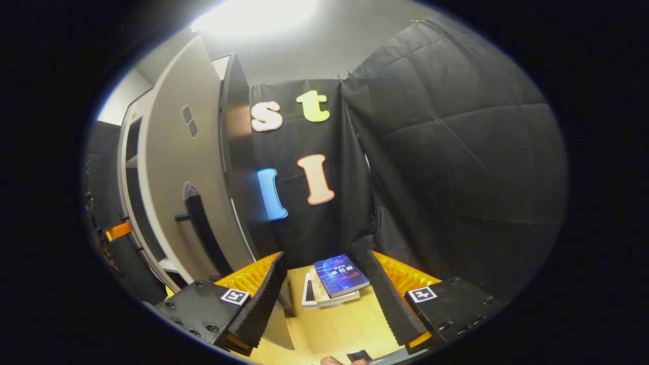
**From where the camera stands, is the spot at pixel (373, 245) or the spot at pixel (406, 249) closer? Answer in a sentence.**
The spot at pixel (406, 249) is closer to the camera.

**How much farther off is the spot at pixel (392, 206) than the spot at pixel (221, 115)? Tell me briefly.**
Roughly 53.8 cm.

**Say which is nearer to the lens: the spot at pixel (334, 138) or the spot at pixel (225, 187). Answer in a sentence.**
That's the spot at pixel (225, 187).

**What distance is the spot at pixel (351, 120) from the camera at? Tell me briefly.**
Depth: 95.7 cm.

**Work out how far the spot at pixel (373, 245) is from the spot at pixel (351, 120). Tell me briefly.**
Estimated: 91.4 cm.

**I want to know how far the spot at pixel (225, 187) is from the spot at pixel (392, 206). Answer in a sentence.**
My estimate is 78.3 cm.

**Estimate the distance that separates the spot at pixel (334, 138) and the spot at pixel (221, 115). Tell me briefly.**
Straight line: 75.9 cm.

